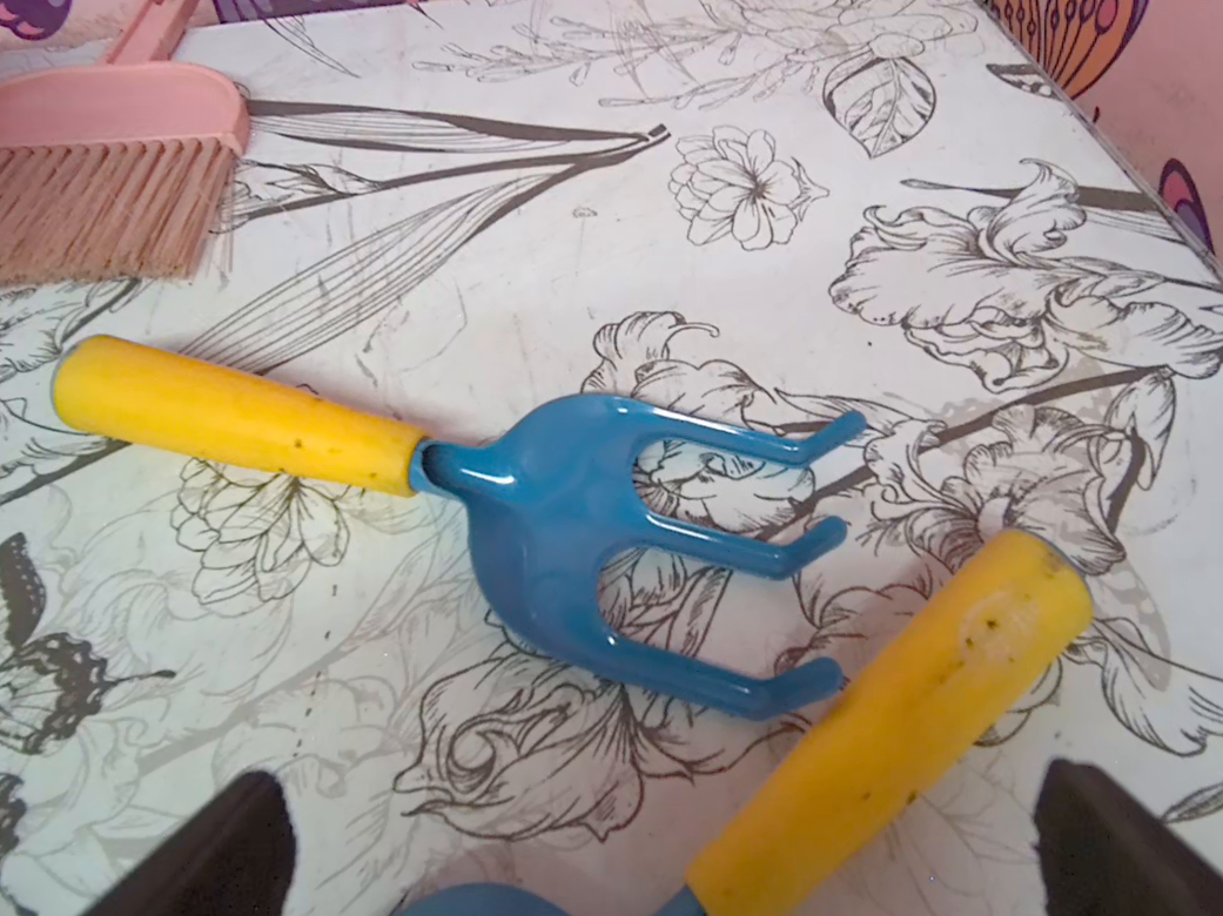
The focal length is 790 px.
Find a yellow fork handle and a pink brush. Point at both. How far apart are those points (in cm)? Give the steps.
Yellow fork handle: at (139, 395), depth ≈ 20.8 cm
Pink brush: at (76, 169), depth ≈ 28.8 cm
Offset across the image ≈ 10.5 cm
Depth offset = 28.8 - 20.8 = 8.0 cm
Straight-line distance = √(offset across the image² + depth offset²) = √(10.5² + 8.0²) = 13.2 cm
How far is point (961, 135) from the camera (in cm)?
30.9
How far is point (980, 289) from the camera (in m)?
0.26
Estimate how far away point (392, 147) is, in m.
0.31
